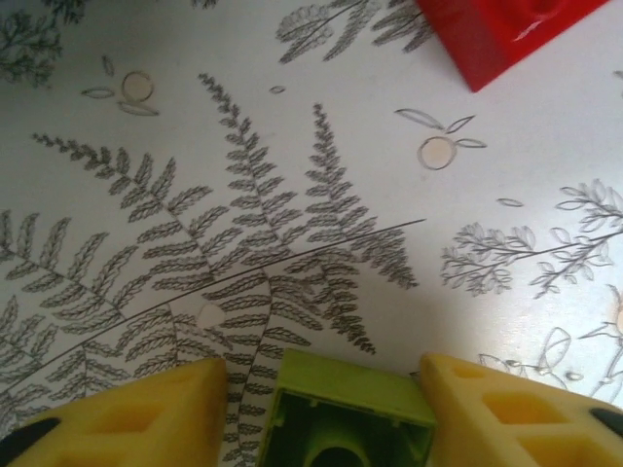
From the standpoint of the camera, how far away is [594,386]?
3.68 inches

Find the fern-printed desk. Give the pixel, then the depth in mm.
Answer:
(292, 145), 91 mm

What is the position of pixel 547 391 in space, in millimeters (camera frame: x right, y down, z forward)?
(44, 30, 70)

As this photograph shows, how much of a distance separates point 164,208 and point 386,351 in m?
0.065

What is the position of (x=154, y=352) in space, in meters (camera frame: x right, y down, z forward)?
(-0.040, 0.030, 0.094)

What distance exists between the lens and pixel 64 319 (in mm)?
94

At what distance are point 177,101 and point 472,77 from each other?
0.069 meters

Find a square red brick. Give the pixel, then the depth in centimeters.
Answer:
[496,34], 7.1 centimeters

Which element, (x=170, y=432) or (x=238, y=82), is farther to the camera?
(x=238, y=82)

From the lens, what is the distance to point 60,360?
95mm

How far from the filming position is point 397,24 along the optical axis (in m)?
0.089

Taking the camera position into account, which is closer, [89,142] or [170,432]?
[170,432]

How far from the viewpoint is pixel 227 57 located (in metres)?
0.090

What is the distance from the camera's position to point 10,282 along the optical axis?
94 mm

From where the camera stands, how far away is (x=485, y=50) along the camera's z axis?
3.00 inches

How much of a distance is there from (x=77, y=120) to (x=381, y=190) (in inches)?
2.97

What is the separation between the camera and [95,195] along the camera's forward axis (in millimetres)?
92

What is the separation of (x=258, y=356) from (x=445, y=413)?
0.045 m
